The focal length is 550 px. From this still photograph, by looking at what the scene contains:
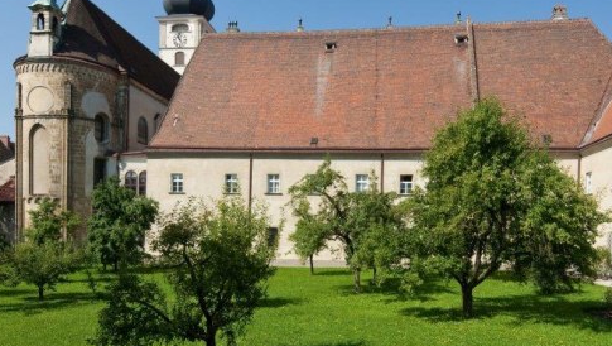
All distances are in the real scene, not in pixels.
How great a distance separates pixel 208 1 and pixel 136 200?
37.0 m

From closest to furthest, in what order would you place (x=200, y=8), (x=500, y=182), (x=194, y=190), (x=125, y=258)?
(x=125, y=258)
(x=500, y=182)
(x=194, y=190)
(x=200, y=8)

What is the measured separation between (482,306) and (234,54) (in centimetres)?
2198

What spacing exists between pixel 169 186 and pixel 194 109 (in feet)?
15.1

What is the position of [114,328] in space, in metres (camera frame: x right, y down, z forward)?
(-3.14, 2.53, 9.19)

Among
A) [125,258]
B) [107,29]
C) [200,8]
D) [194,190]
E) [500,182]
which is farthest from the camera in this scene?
[200,8]

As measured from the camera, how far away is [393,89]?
30.2 metres

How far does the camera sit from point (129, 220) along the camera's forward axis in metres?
25.8

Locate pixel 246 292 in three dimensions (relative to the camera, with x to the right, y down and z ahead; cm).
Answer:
(-104, 207, 976)

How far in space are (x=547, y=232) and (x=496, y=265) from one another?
6.76ft

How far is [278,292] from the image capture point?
20.3 m

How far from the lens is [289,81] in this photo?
31540 millimetres

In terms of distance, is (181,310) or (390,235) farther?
(390,235)

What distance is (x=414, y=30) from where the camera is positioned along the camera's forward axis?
32.1 meters

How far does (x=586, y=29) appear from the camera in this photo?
29970 mm

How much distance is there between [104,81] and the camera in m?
34.2

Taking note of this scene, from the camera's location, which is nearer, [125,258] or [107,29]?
[125,258]

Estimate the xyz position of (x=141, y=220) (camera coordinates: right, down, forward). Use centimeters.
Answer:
(-764, 217, 2584)

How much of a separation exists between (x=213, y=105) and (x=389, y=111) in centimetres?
998

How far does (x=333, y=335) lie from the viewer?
1335 centimetres

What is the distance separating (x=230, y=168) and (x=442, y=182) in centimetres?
1646

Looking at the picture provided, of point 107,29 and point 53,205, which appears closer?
point 53,205

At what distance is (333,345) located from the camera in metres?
12.4
